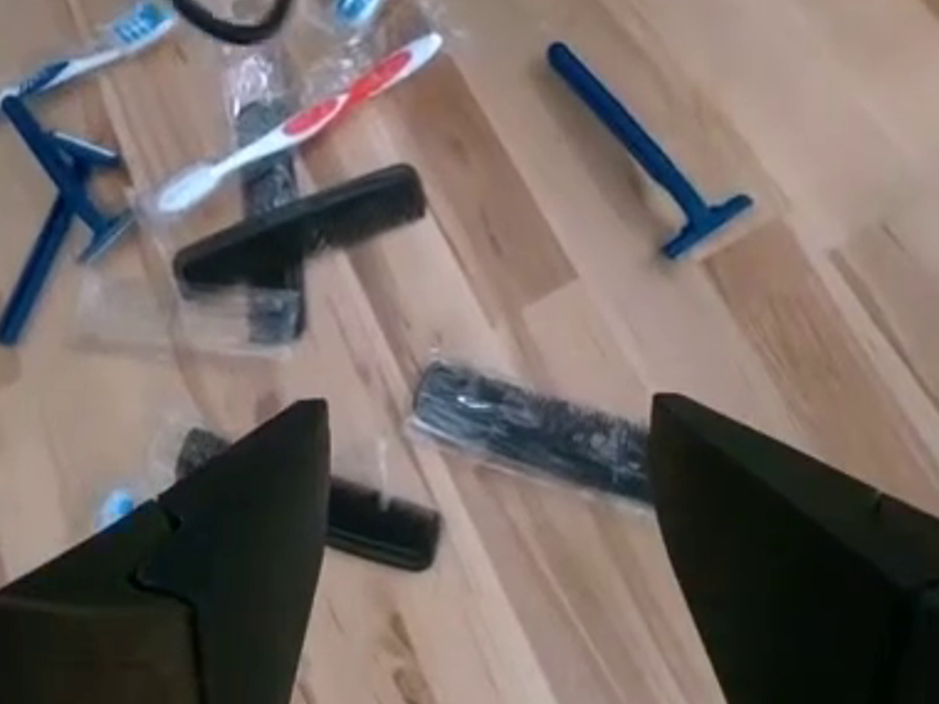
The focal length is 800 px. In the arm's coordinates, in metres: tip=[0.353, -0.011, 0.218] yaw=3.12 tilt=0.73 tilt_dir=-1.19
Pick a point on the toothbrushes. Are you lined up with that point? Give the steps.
Toothbrushes: pixel (292, 124)
Where the gripper would land if lowered straight down: (645, 497)
Offset right in the image ~ -0.150 m
Offset up in the image ~ 0.177 m
Image right, in the arm's axes = (cos(yaw), sin(yaw)) = (cos(3.12), sin(3.12)) = (-1.000, 0.022)
Image up, in the arm's axes = (-sin(yaw), cos(yaw)) = (-0.022, -1.000)
Move = offset right * image right + offset up * image up = -0.150 * (-1.000, 0.022) + 0.177 * (-0.022, -1.000) = (0.146, -0.180) m
Target = tip + move = (0.353, -0.011) + (0.146, -0.180) = (0.499, -0.191) m
Length of the move = sqrt(0.146**2 + (-0.180)**2) = 0.232 m
Lined up (within 0.02 m)? 0.232 >= 0.02, so no
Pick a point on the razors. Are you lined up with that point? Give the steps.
Razors: pixel (646, 154)
Where the gripper would land if lowered straight down: (645, 497)
Offset right in the image ~ 0.013 m
Offset up in the image ~ 0.138 m
Image right, in the arm's axes = (cos(yaw), sin(yaw)) = (cos(3.12), sin(3.12)) = (-1.000, 0.022)
Image up, in the arm's axes = (-sin(yaw), cos(yaw)) = (-0.022, -1.000)
Move = offset right * image right + offset up * image up = 0.013 * (-1.000, 0.022) + 0.138 * (-0.022, -1.000) = (-0.016, -0.138) m
Target = tip + move = (0.353, -0.011) + (-0.016, -0.138) = (0.337, -0.149) m
Length of the move = sqrt((-0.016)**2 + (-0.138)**2) = 0.139 m
Lined up (within 0.02 m)? 0.139 >= 0.02, so no
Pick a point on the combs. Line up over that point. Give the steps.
Combs: pixel (300, 233)
Where the gripper would land if lowered straight down: (645, 497)
Offset right in the image ~ -0.148 m
Offset up in the image ~ 0.123 m
Image right, in the arm's axes = (cos(yaw), sin(yaw)) = (cos(3.12), sin(3.12)) = (-1.000, 0.022)
Image up, in the arm's axes = (-sin(yaw), cos(yaw)) = (-0.022, -1.000)
Move = offset right * image right + offset up * image up = -0.148 * (-1.000, 0.022) + 0.123 * (-0.022, -1.000) = (0.145, -0.126) m
Target = tip + move = (0.353, -0.011) + (0.145, -0.126) = (0.498, -0.137) m
Length of the move = sqrt(0.145**2 + (-0.126)**2) = 0.192 m
Lined up to begin with (within 0.02 m)? 0.192 >= 0.02, so no
